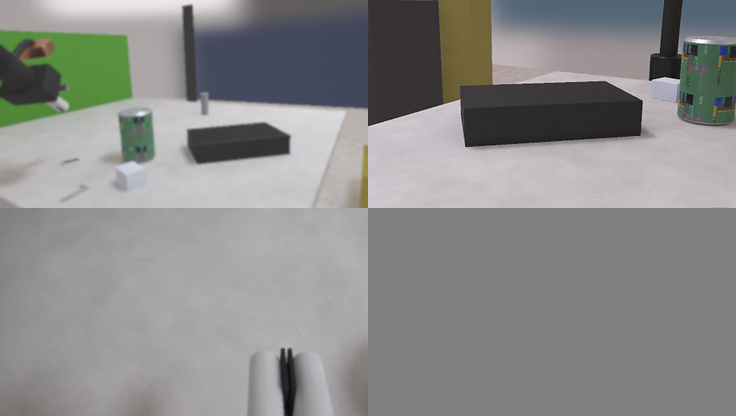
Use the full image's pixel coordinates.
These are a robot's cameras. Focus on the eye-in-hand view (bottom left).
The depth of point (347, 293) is 25.5 centimeters.
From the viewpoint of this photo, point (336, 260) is 27.1 centimeters away.
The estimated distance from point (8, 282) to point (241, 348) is 23.7 centimeters.
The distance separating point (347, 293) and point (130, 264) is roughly 19.0 centimeters.
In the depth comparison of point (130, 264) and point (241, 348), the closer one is point (241, 348).
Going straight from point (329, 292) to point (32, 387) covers 25.9 centimeters.
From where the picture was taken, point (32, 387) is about 25.5 centimeters away.
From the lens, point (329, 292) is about 25.8 centimeters away.
